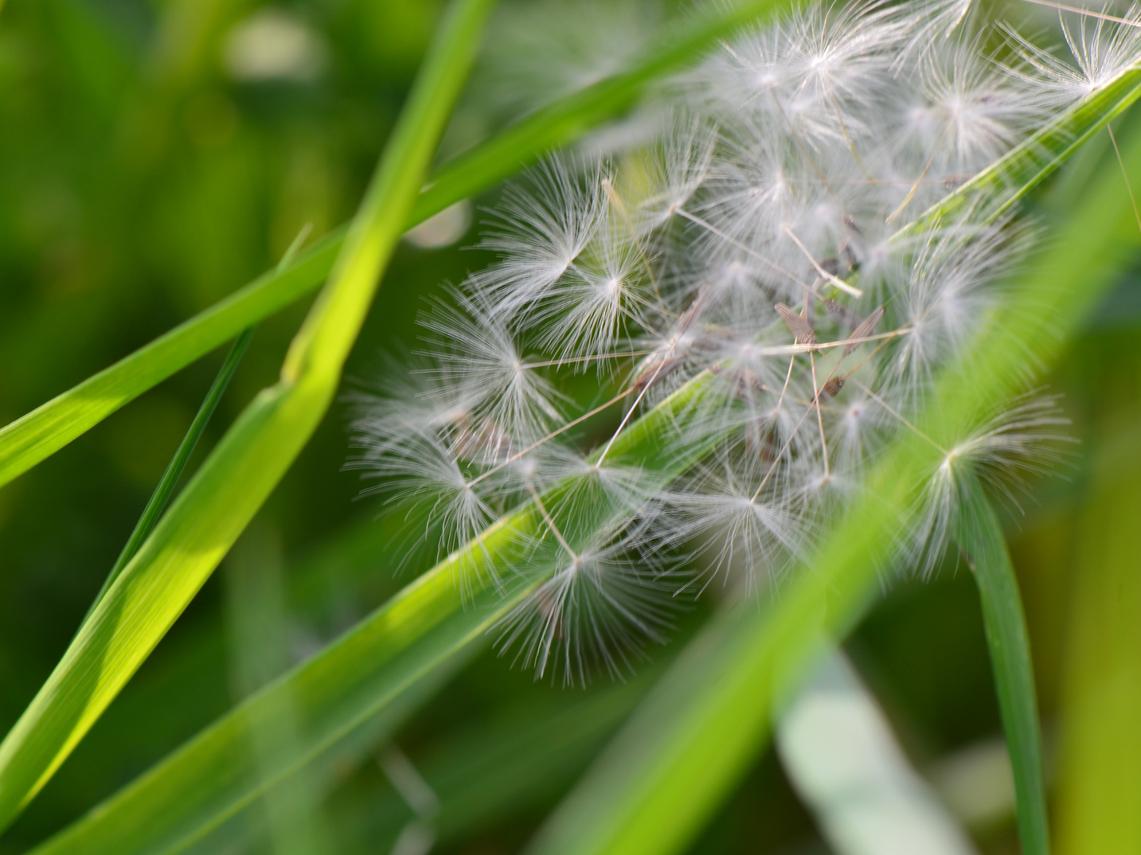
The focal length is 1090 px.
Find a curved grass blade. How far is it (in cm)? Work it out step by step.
Location: (176, 464)
Edges: (82, 622), (251, 326)
Size in pixels = sqrt((251 - 82)^2 + (622 - 326)^2) = 341 px
Actual size ≈ 1.7 cm
Depth = focal length * actual size / size in pixels = 1090 * 1.7 / 341 = 5.4 cm
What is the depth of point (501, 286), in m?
0.067
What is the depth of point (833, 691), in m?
0.071
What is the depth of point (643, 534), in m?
0.062
